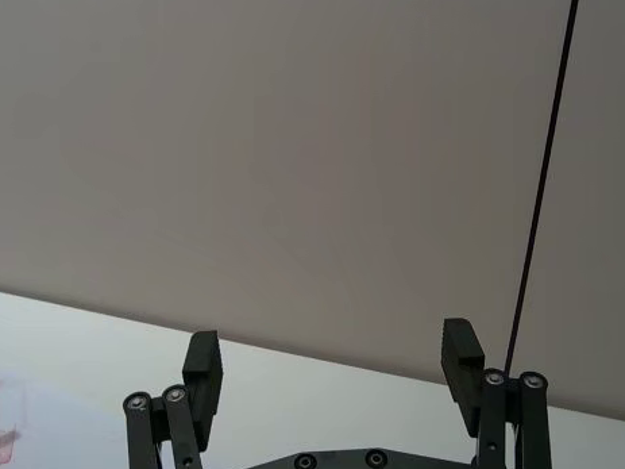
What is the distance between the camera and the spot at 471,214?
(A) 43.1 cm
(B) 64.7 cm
(A)
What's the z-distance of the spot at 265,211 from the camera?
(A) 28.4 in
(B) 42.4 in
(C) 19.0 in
(C)
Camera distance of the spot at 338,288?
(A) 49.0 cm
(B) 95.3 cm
(A)
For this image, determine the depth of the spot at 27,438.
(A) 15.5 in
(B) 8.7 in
(A)
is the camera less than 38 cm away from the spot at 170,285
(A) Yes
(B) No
(B)
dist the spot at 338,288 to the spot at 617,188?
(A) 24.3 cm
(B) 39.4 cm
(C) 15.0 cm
(A)
